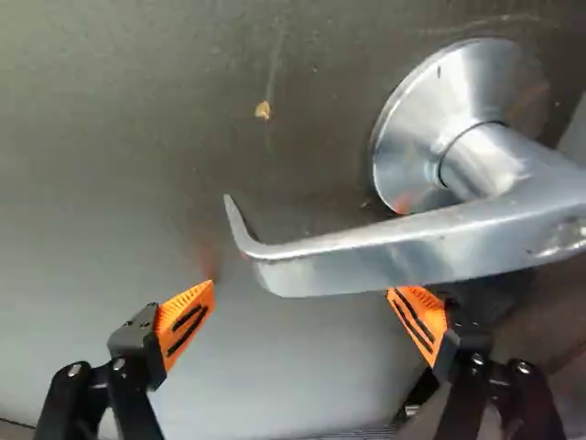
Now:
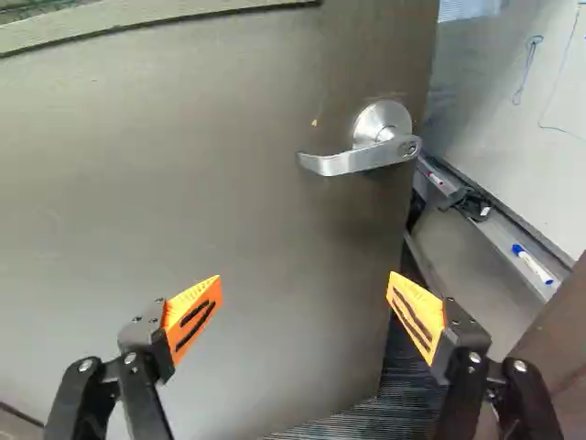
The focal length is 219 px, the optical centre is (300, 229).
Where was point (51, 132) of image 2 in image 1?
out of view
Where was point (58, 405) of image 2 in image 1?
on the gripper
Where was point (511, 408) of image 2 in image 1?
on the gripper
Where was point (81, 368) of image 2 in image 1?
on the gripper
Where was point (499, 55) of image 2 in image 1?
out of view
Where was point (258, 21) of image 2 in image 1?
out of view
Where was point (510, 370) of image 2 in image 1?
on the gripper
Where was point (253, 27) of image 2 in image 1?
out of view
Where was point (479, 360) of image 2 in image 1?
on the gripper
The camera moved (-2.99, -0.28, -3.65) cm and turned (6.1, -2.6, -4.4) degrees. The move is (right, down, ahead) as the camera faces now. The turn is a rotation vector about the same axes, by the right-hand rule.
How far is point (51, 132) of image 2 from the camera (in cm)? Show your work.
In image 1: out of view, so can't triangulate
Depth by eye ≈ 20.3 cm
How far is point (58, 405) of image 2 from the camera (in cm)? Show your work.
In image 1: it moves with the camera, so can't triangulate
Depth by eye ≈ 8.3 cm
